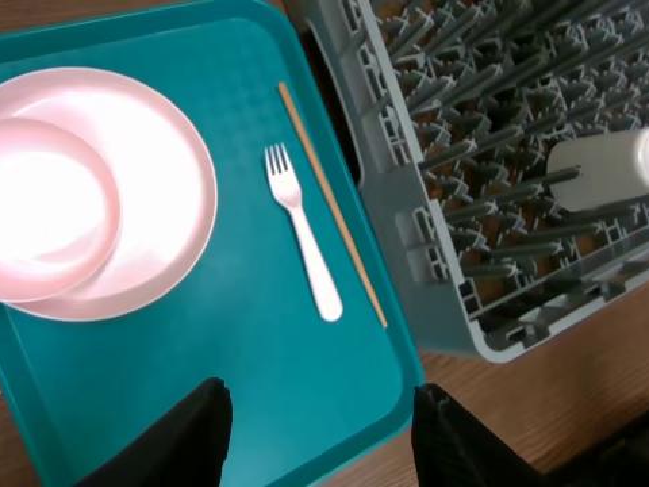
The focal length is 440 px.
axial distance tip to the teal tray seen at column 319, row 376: 22.4 centimetres.
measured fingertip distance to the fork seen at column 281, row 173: 30.4 centimetres.
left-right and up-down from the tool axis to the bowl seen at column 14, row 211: Left 22.1 centimetres, then down 4.4 centimetres.
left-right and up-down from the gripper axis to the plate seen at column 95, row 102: Left 17.5 centimetres, then up 2.3 centimetres.
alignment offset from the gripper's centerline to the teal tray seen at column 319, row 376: Left 0.3 centimetres, then down 20.1 centimetres.
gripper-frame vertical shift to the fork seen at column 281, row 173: Down 4.1 centimetres.
